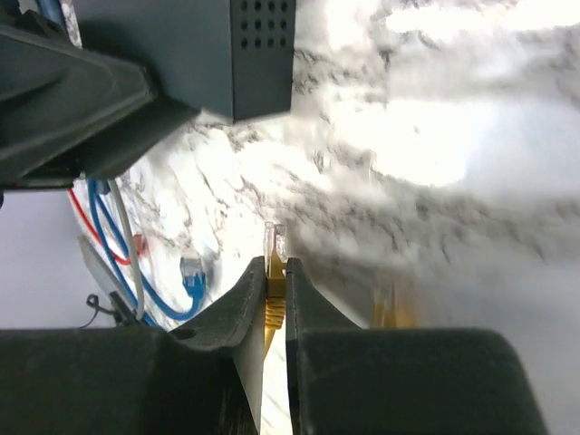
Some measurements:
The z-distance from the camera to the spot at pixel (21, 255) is 63.9 cm.
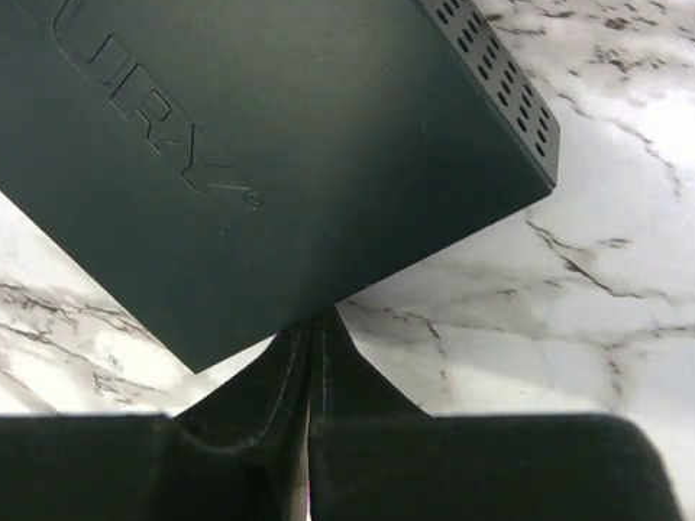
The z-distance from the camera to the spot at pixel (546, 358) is 13.7 cm.
